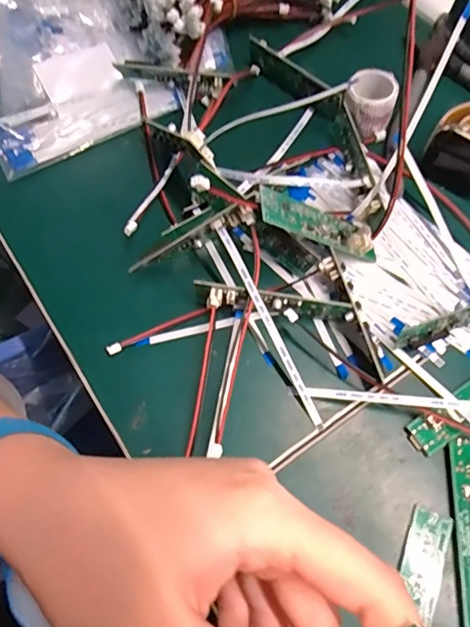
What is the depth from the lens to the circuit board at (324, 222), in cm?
26.3
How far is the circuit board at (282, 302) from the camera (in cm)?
26.2
